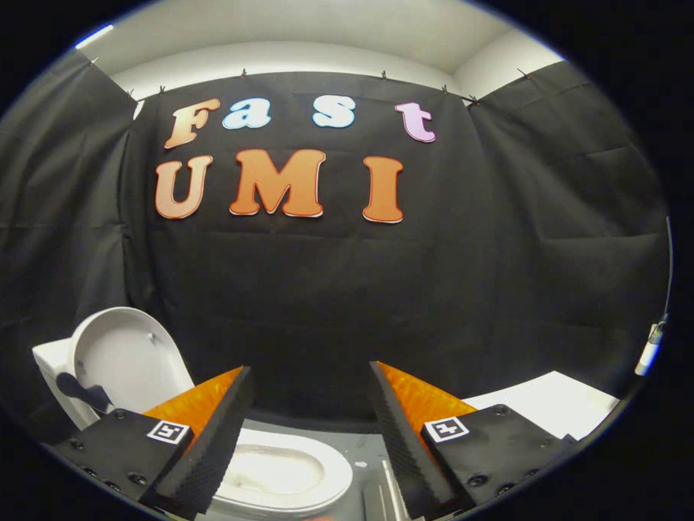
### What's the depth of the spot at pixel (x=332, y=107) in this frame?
roughly 102.0 cm

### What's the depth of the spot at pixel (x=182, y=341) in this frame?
roughly 104.5 cm

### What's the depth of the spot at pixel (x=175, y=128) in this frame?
roughly 97.9 cm

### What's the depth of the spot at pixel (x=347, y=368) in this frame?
roughly 108.5 cm

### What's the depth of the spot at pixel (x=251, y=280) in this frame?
roughly 104.0 cm

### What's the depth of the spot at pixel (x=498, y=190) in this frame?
roughly 105.8 cm

